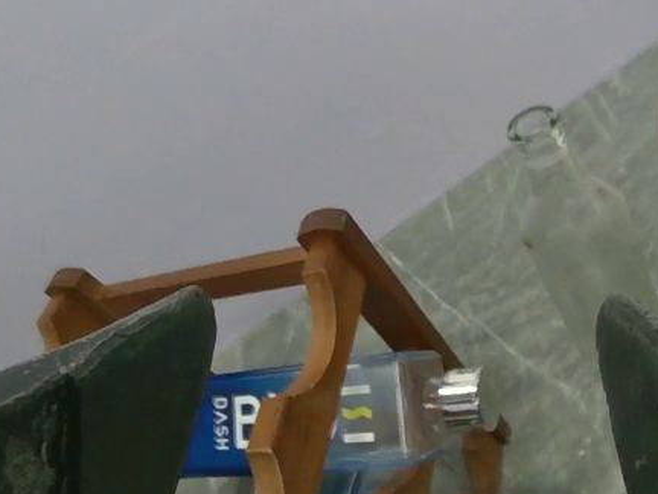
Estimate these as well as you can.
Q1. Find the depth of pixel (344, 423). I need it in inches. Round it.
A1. roughly 14 in

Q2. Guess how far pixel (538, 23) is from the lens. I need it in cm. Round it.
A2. roughly 67 cm

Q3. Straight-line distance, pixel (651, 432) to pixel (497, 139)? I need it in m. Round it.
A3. roughly 0.66 m

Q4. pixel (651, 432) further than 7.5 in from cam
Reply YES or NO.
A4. NO

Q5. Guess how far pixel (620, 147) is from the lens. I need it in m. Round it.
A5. roughly 0.64 m

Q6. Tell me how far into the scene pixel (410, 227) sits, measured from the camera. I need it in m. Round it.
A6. roughly 0.73 m

